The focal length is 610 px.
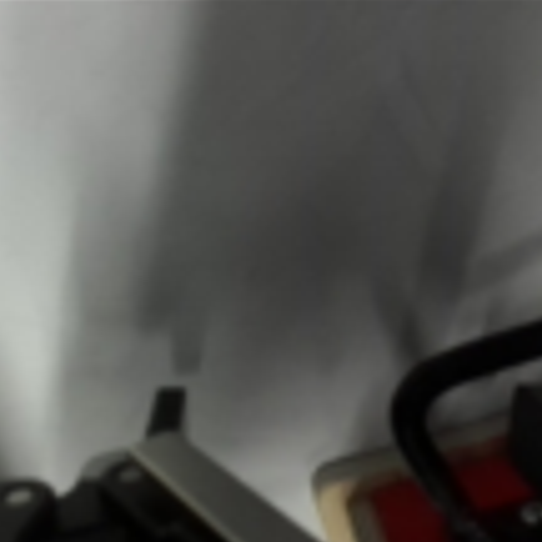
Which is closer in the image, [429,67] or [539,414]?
[539,414]

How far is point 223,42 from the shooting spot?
0.150 metres

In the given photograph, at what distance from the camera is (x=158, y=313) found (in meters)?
0.171

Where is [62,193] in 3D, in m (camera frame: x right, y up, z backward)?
(-0.054, 0.020, -0.156)

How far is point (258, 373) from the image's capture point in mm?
181

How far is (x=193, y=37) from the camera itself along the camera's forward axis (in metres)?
0.149

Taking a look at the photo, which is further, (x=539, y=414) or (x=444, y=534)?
(x=444, y=534)

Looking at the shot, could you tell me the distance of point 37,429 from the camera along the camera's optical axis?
7.04 inches

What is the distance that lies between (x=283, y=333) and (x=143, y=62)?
8.2cm

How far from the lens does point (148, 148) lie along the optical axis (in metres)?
0.155

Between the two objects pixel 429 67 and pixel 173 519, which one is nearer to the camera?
pixel 173 519

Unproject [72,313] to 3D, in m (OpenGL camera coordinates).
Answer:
(-0.056, -0.012, -0.168)

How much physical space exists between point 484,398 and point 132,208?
0.123 m

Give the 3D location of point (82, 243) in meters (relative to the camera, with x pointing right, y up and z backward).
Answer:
(-0.051, 0.007, -0.161)

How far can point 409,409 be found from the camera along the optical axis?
0.137m

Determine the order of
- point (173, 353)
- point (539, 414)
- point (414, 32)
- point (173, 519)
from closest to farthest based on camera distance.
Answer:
point (173, 519), point (539, 414), point (414, 32), point (173, 353)

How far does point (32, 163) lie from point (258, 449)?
0.356 ft

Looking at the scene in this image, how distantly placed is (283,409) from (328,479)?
2.9 centimetres

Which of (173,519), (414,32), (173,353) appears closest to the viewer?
(173,519)

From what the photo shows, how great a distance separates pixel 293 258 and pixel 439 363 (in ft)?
0.171

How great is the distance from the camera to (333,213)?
0.167 metres

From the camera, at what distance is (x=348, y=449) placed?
0.195 metres

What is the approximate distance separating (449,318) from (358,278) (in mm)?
31
